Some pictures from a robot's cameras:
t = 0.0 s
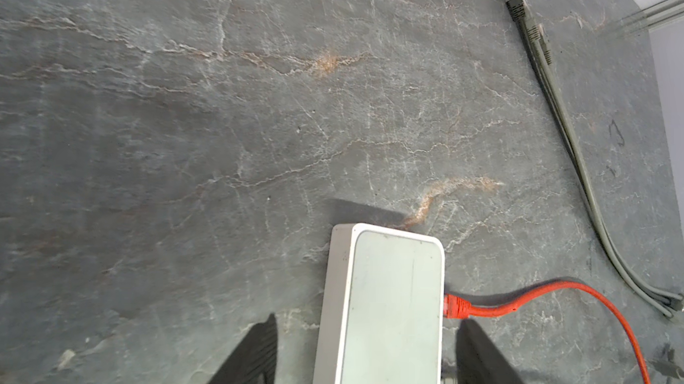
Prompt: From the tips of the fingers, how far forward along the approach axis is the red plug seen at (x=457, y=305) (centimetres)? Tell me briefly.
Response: Around 9.6 cm to go.

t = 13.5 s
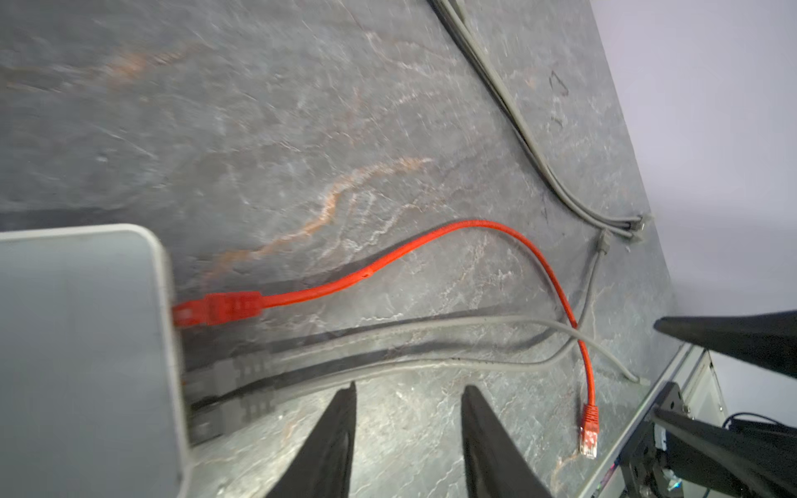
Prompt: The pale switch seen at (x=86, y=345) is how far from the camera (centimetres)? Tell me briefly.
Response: Close to 10.3 cm.

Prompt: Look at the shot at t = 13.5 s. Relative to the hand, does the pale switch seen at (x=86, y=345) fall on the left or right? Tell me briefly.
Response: Pretty sure it's left.

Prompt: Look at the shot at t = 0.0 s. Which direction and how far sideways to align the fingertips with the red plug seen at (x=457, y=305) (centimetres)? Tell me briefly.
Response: Probably 6.8 cm to the right.

